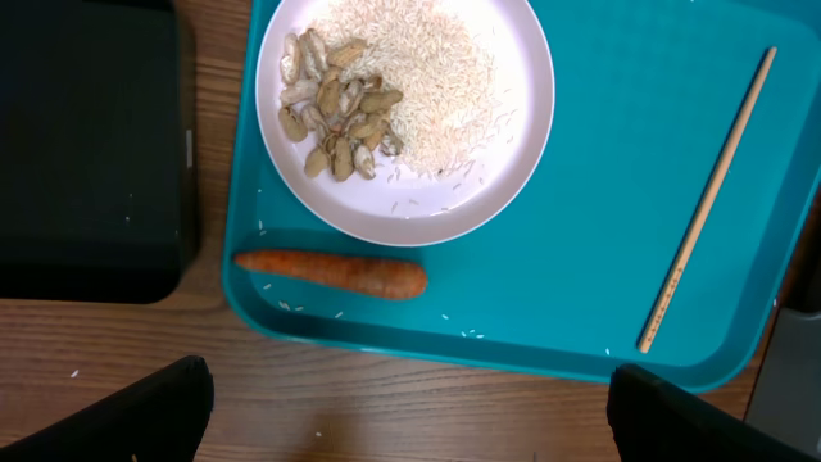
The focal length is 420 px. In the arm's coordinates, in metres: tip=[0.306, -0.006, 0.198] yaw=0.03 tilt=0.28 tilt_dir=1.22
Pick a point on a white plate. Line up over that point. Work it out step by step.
White plate: at (408, 212)
Going straight down, the gripper lands at: (380, 228)
Gap right in the image: about 0.019 m
Gap up in the image: about 0.010 m
Image right, in the arm's axes = (cos(yaw), sin(yaw)) = (cos(0.03), sin(0.03)) = (1.000, 0.030)
Image up, in the arm's axes = (-sin(yaw), cos(yaw)) = (-0.030, 1.000)
Move = gap right * image right + gap up * image up = 0.019 * (1.000, 0.030) + 0.010 * (-0.030, 1.000) = (0.019, 0.011) m
Target = tip + move = (0.306, -0.006) + (0.019, 0.011) = (0.325, 0.005) m
Length of the move = sqrt(0.019^2 + 0.011^2) = 0.022 m
Lined up before the move (within 0.02 m)? 0.022 >= 0.02, so no
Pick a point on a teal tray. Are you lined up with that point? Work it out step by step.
Teal tray: at (545, 281)
Going straight down, the gripper lands at: (380, 228)
Gap right in the image: about 0.125 m
Gap up in the image: about -0.044 m
Image right, in the arm's axes = (cos(yaw), sin(yaw)) = (cos(0.03), sin(0.03)) = (1.000, 0.030)
Image up, in the arm's axes = (-sin(yaw), cos(yaw)) = (-0.030, 1.000)
Move = gap right * image right + gap up * image up = 0.125 * (1.000, 0.030) + (-0.044) * (-0.030, 1.000) = (0.126, -0.040) m
Target = tip + move = (0.306, -0.006) + (0.126, -0.040) = (0.432, -0.046) m
Length of the move = sqrt(0.126^2 + (-0.040)^2) = 0.132 m
Lined up (within 0.02 m)? 0.132 >= 0.02, so no
